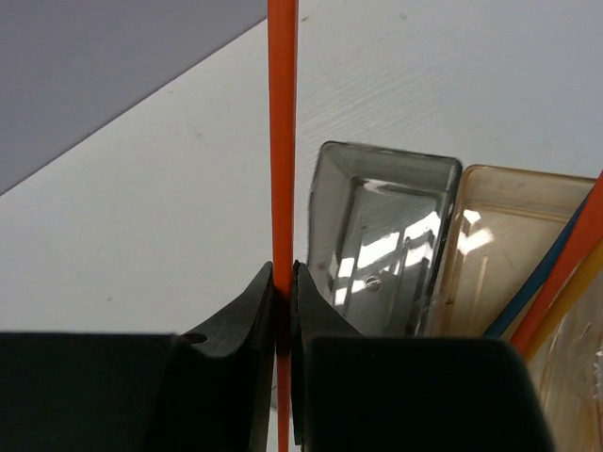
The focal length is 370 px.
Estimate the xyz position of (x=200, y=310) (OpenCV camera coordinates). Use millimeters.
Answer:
(-86, 66, 311)

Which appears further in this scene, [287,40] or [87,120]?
[87,120]

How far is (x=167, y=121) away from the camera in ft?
1.137

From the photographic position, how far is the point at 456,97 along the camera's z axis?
259 millimetres

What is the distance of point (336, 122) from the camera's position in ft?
0.944

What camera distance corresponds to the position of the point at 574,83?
23.5 cm

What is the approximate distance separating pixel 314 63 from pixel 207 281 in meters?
0.201

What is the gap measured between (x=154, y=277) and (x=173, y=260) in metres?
0.025

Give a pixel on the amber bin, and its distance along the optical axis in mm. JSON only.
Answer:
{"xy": [490, 245], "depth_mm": 242}

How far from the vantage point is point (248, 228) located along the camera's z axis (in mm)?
304

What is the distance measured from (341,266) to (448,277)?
7.5cm

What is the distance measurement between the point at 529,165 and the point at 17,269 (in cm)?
49.1

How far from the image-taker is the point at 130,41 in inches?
11.94

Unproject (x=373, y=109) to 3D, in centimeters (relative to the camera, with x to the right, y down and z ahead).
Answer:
(5.4, -9.2, 27.9)

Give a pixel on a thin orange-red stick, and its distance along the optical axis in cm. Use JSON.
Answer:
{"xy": [281, 113], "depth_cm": 8.2}

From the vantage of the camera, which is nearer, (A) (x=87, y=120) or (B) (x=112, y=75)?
(B) (x=112, y=75)

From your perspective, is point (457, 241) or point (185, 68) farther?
point (185, 68)

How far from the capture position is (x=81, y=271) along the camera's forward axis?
1.189 feet

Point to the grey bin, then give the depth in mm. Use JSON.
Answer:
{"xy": [377, 235], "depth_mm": 268}

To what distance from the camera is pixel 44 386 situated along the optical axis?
31 millimetres
